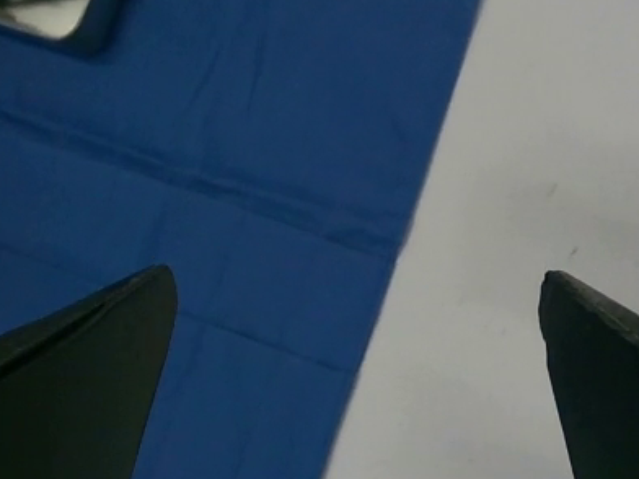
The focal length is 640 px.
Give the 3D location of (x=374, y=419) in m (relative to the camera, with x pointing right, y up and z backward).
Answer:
(0.030, -0.097, -0.352)

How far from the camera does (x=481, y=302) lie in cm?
34.5

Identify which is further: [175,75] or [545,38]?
[175,75]

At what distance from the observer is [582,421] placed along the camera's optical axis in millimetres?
116

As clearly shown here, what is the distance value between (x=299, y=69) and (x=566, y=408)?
28.4 centimetres

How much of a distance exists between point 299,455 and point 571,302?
0.264m

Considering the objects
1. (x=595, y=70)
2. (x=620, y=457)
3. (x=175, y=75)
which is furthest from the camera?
(x=175, y=75)

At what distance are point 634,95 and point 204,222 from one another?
0.827ft

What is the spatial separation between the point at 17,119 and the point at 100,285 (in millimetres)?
115

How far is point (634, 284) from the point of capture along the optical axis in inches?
13.03

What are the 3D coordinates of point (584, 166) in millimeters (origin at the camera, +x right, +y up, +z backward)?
(146, 40, -339)

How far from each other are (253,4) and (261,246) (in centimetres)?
14.4

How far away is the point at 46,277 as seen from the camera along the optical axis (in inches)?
15.27

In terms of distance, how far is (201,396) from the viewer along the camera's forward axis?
368 millimetres

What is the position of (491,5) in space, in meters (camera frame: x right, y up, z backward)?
(0.099, 0.134, -0.353)

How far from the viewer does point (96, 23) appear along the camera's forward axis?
1.242 feet

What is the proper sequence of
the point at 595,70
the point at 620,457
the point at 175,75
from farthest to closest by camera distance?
the point at 175,75 → the point at 595,70 → the point at 620,457

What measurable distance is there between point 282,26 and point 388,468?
256 mm

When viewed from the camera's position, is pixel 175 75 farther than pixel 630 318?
Yes

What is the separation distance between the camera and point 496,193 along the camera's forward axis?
347mm

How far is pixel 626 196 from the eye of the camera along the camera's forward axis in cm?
33.4

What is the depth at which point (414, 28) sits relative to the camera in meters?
0.360

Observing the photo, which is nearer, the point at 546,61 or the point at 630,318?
the point at 630,318
